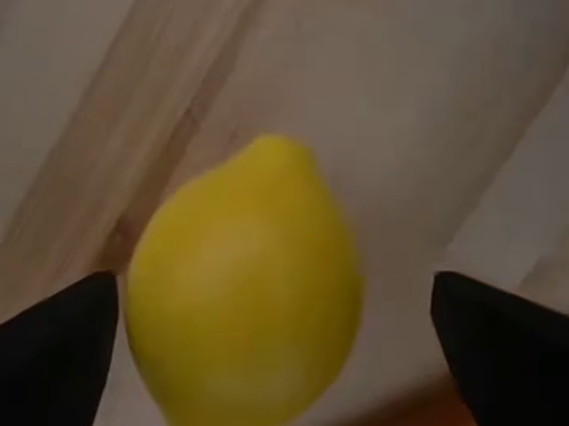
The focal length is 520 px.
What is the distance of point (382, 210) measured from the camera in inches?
4.79

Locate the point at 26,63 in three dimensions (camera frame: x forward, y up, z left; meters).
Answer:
(0.099, 0.030, 0.052)

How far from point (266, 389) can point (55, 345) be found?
42 millimetres

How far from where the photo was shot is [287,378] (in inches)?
3.97

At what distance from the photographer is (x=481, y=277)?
0.424 ft

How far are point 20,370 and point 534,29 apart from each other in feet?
0.401

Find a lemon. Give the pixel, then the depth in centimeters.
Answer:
(244, 293), 9.5 centimeters

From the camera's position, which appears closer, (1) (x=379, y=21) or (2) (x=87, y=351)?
(2) (x=87, y=351)

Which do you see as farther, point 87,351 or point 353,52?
point 353,52

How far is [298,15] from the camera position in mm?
110

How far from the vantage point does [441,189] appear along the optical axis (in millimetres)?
123

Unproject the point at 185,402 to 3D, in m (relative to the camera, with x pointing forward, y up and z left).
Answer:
(0.098, -0.036, 0.019)

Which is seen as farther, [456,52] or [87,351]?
[456,52]

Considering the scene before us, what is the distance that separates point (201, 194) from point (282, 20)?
41 mm

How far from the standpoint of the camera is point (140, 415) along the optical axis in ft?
0.386

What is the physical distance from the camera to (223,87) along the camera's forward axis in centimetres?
10.9

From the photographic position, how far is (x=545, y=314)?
0.286ft
